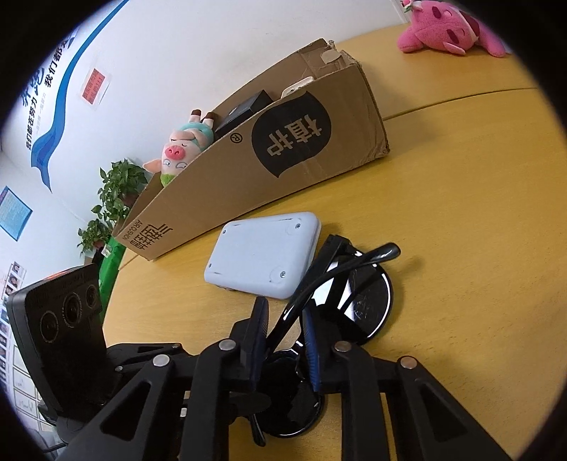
**Question:** Next: pixel (311, 124) or the black case seen at (245, 106), which is closer to the camera? Answer in JSON.
**Answer:** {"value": "pixel (311, 124)"}

**Question:** Range to pixel (374, 189)? (Unit: millimetres) No need to be exact. Answer in JSON.
**Answer:** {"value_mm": 153}

**Question:** how far the black case seen at (245, 106) from the pig plush seen at (184, 149)
(Unit: millimetres) No need to be exact. Answer in JSON.
**Answer:** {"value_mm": 144}

**Question:** How far is the pig plush seen at (184, 149) from me, looking through this camera? (Unit: millimetres) No need to be exact. Answer in JSON.
**Answer:** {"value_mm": 369}

**Question:** Pixel (108, 221) from the sunglasses seen at (365, 301), distance? (Unit: millimetres) No need to be exact. Answer in JSON.
**Answer:** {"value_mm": 1586}

